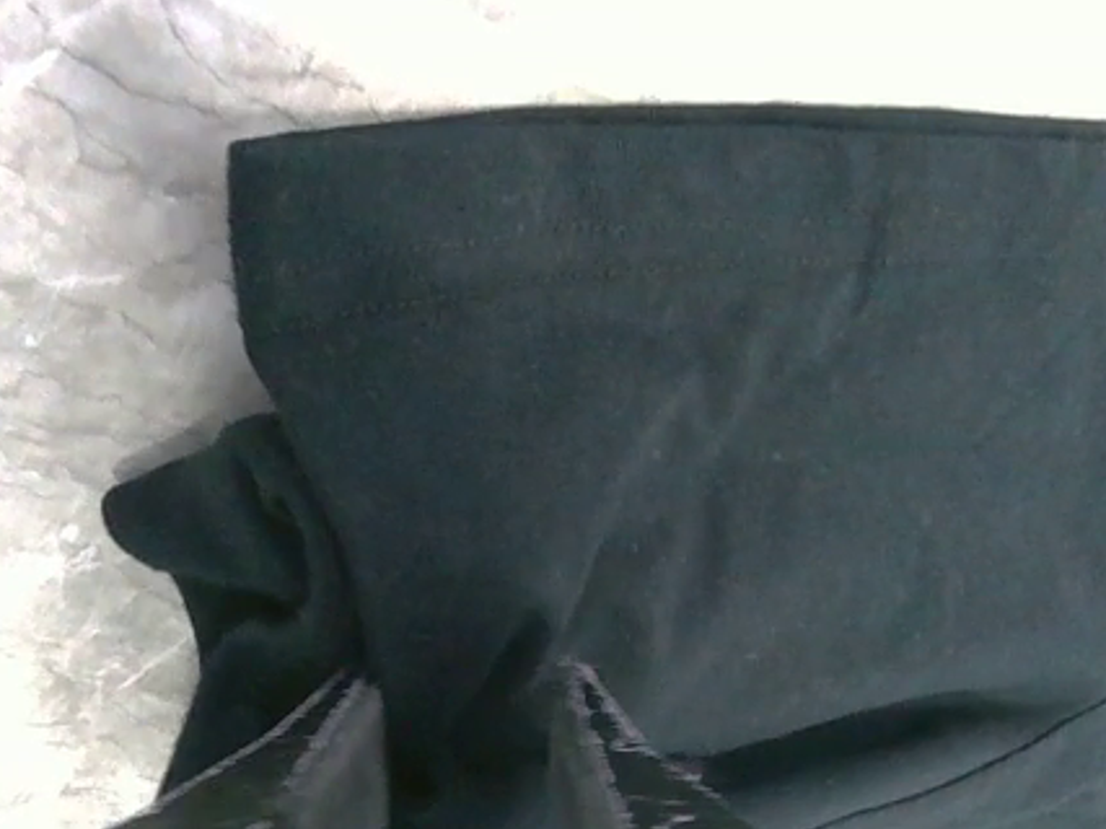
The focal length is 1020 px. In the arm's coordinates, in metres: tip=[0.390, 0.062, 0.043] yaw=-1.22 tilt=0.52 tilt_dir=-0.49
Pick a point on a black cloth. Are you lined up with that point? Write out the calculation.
Black cloth: at (755, 410)
Going straight down, the gripper lands at: (453, 651)
Error right in the image ≈ 0.062 m
Error up in the image ≈ 0.024 m
Image right, in the arm's axes = (cos(yaw), sin(yaw)) = (cos(-1.22), sin(-1.22)) = (0.344, -0.939)
Image up, in the arm's axes = (-sin(yaw), cos(yaw)) = (0.939, 0.344)
Move = error right × image right + error up × image up = 0.062 × (0.344, -0.939) + 0.024 × (0.939, 0.344) = (0.044, -0.050) m
Goal = tip + move = (0.390, 0.062) + (0.044, -0.050) = (0.434, 0.012) m
Length of the move = √(0.044² + (-0.050)²) = 0.067 m
Lined up (within 0.02 m)? 0.067 ≥ 0.02, so no
